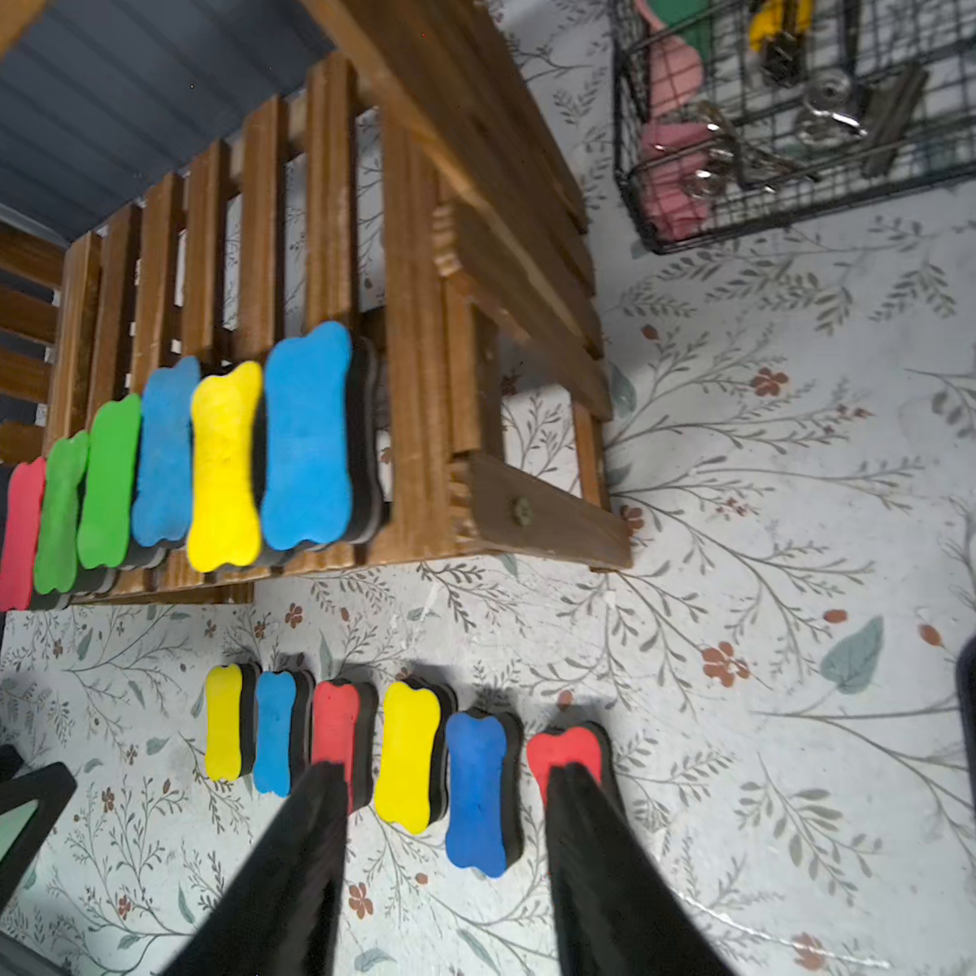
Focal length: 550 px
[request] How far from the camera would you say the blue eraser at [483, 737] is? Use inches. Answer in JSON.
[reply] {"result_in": 11.4}
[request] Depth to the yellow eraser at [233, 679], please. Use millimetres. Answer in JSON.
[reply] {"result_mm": 402}
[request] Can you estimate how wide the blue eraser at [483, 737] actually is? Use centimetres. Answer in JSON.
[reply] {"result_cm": 3.5}
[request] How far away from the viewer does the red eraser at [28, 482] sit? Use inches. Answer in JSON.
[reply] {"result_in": 11.2}
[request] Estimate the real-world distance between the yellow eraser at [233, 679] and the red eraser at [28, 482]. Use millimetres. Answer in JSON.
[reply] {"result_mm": 190}
